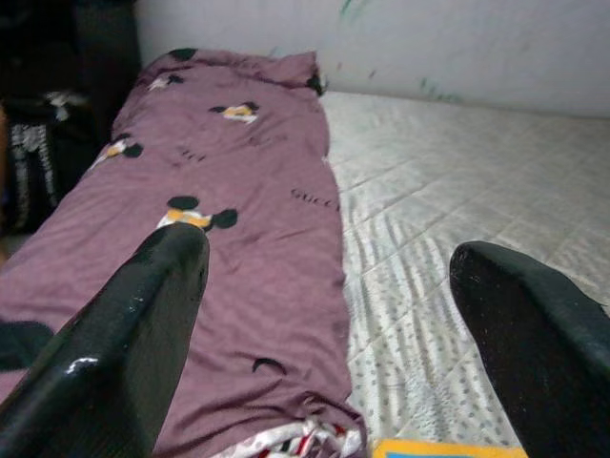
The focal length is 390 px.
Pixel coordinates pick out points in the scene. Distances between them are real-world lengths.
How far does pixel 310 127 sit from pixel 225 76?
0.38 metres

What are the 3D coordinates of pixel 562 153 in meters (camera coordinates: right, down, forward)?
(0.744, -0.218, 1.130)

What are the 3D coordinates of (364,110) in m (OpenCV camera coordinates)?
(0.181, -0.375, 1.238)

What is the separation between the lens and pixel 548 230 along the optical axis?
31.03 inches

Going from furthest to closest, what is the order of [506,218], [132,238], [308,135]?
1. [308,135]
2. [506,218]
3. [132,238]

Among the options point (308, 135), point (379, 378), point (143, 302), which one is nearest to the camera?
point (143, 302)

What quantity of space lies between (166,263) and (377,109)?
4.174 ft

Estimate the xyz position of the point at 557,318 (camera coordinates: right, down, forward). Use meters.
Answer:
(0.041, 0.015, 0.063)

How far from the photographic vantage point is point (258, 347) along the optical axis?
1.519 feet

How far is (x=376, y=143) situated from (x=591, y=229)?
1.714ft

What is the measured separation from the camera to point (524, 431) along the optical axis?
71mm

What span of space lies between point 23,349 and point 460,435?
1.655ft

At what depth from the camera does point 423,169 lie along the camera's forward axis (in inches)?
37.20

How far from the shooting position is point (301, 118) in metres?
1.04

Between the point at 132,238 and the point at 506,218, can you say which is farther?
the point at 506,218

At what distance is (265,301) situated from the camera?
0.53 metres

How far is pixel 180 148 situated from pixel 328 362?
59.7 centimetres

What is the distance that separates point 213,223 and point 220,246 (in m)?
0.06

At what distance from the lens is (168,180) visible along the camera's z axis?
0.75 metres

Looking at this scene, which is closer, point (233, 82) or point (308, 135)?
point (308, 135)

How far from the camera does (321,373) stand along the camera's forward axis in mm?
439

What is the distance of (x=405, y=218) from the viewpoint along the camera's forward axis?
2.518ft
